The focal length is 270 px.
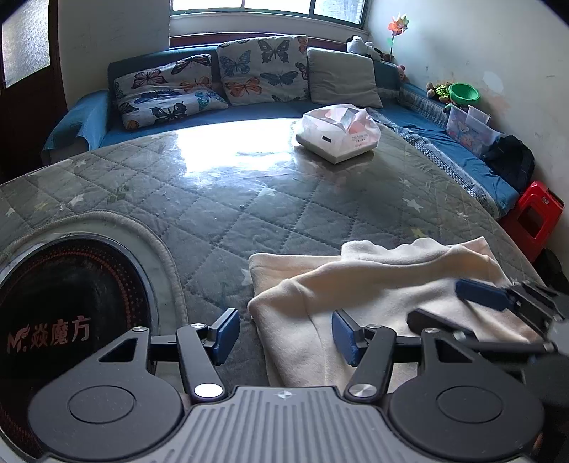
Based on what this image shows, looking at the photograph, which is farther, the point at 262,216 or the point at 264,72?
the point at 264,72

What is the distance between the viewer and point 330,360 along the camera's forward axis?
148mm

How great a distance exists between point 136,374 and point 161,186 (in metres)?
0.277

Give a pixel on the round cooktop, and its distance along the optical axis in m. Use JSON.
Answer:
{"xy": [71, 303], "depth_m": 0.177}

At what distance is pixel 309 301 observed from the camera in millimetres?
177

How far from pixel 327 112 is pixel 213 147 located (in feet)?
0.577

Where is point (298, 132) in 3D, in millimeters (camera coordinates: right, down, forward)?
(18, -180, 376)

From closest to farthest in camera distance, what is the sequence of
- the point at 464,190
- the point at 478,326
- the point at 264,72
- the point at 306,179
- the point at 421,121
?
the point at 478,326
the point at 306,179
the point at 464,190
the point at 264,72
the point at 421,121

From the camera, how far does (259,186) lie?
0.304 m

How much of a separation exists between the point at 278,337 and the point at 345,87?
1.946 metres

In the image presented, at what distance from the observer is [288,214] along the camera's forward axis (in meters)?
0.276

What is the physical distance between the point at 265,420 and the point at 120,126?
5.079 ft

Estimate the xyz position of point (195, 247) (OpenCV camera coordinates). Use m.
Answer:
(-0.083, -0.003, 0.233)

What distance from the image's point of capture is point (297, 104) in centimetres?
151.5

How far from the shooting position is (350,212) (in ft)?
0.953

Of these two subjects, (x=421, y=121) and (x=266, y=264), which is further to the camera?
(x=421, y=121)

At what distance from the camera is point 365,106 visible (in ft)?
5.533

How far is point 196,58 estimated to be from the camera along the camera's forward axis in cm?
121.0

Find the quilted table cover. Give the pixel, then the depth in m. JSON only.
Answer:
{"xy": [213, 199], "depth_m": 0.279}
